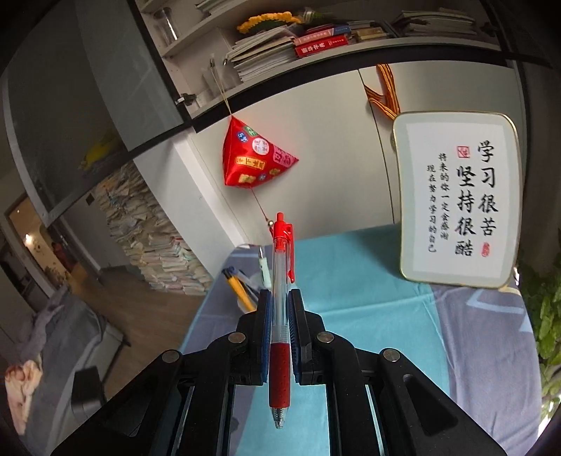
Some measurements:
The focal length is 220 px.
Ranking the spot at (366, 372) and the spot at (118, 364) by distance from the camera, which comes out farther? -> spot at (118, 364)
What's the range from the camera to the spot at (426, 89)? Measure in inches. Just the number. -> 13.2
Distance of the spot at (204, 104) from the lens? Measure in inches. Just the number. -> 23.3
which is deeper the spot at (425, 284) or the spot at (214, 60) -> spot at (214, 60)
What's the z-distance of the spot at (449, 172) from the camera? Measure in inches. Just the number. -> 8.1
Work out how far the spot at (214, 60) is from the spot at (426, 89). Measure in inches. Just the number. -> 22.7
